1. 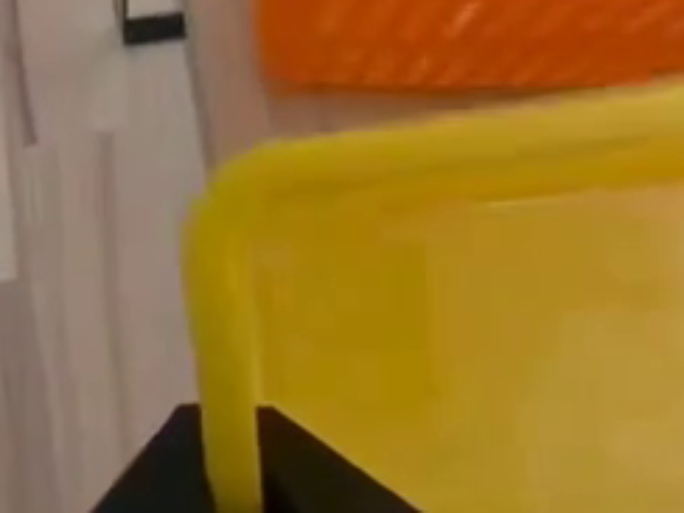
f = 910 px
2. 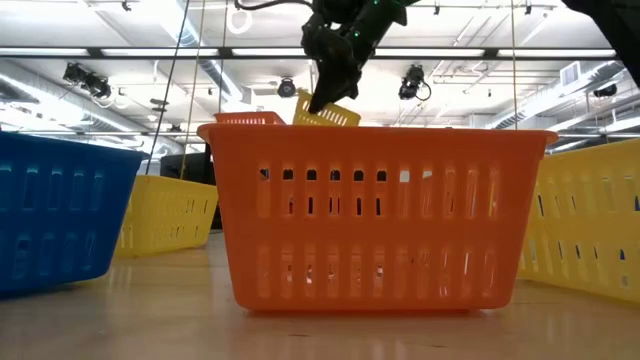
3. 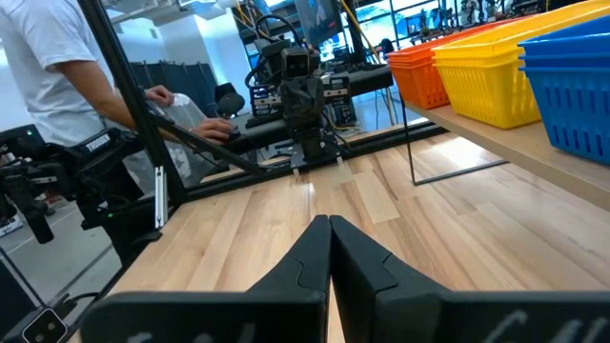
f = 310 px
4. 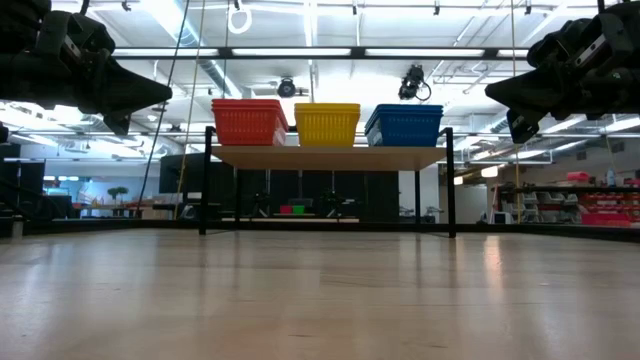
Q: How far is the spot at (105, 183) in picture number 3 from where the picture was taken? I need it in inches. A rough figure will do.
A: 33 inches
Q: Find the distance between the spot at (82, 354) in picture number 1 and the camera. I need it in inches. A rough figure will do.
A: 12 inches
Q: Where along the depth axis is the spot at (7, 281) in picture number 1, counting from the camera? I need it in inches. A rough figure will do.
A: 12 inches
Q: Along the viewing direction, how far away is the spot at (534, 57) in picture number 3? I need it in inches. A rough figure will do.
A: 7 inches
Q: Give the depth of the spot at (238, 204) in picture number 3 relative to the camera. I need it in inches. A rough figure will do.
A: 27 inches
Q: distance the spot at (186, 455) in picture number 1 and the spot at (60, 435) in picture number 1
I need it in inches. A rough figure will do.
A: 9 inches
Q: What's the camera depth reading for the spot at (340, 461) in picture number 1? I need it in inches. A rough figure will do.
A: 4 inches
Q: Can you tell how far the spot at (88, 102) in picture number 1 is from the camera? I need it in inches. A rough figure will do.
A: 13 inches
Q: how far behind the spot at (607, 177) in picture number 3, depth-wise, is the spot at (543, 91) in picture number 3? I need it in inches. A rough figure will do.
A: 1 inch
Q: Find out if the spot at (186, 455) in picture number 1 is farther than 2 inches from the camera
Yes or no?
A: yes
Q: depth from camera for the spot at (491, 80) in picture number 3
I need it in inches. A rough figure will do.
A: 9 inches
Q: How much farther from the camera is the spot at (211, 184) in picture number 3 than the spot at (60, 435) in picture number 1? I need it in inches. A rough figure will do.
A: 21 inches
